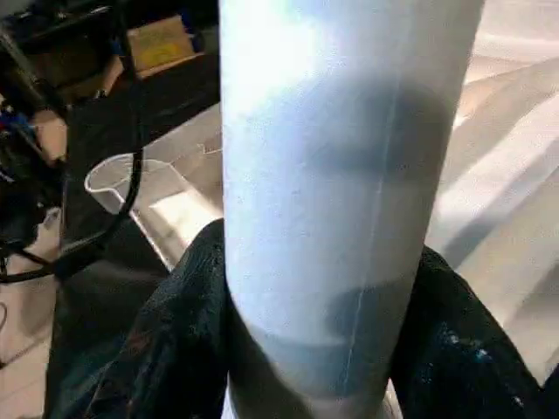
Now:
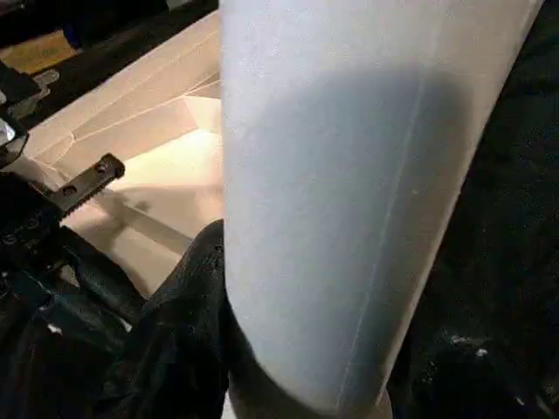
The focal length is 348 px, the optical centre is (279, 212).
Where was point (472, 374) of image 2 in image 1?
on the gripper
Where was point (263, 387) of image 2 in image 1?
on the gripper
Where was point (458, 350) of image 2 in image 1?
on the gripper
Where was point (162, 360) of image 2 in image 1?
on the gripper
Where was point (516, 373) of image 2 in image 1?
on the gripper
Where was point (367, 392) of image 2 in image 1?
on the gripper
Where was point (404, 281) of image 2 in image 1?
on the gripper
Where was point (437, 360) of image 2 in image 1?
on the gripper
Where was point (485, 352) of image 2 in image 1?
on the gripper
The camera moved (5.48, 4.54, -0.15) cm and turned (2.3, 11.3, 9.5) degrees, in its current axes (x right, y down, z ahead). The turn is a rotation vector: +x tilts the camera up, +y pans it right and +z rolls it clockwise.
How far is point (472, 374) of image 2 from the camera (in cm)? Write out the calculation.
In image 1: it moves with the camera, so can't triangulate
Depth by eye ≈ 6.0 cm
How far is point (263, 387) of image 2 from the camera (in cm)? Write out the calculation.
In image 1: it moves with the camera, so can't triangulate
Depth by eye ≈ 7.7 cm
